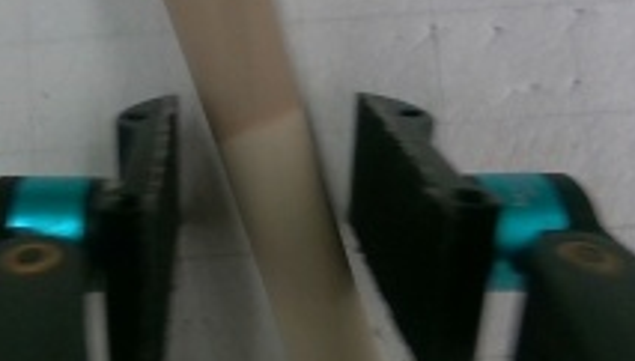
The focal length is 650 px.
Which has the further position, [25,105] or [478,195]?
[25,105]

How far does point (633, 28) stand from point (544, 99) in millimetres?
21

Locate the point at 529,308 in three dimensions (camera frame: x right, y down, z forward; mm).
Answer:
(21, 13, 73)

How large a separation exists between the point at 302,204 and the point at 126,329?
33 millimetres

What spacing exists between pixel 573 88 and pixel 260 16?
0.183 ft

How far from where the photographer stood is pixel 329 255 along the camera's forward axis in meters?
0.09

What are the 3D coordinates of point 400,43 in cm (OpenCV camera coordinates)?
(1.4, -2.4, 11.6)

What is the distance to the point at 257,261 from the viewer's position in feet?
0.33

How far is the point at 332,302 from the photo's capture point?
0.09m

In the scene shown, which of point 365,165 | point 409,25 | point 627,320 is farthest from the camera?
point 409,25

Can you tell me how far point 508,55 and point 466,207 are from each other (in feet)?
0.19

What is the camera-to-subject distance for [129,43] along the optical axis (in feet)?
0.35

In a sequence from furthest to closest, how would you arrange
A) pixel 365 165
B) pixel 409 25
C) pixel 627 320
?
pixel 409 25 → pixel 365 165 → pixel 627 320

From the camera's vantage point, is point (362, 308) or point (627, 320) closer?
point (627, 320)

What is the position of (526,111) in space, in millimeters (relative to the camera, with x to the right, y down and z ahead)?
(35, -12, 119)

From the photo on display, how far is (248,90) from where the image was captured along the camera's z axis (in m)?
0.10

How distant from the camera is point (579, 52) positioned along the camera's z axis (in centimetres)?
12.0

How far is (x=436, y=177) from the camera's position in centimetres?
7.5

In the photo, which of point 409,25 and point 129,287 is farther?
point 409,25

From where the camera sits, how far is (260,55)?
10.3 centimetres

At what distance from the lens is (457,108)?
0.12m

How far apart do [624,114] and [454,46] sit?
0.102 feet
